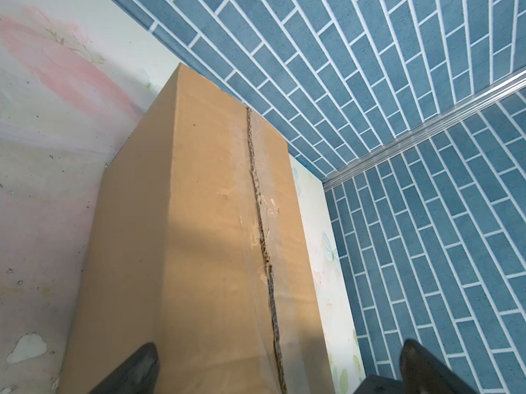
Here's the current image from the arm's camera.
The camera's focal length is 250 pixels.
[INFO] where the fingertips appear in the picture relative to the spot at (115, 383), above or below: above
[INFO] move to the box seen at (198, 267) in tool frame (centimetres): 4.1 to the left, then 0.3 up, then 4.4 forward
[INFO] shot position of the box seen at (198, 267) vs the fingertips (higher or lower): higher
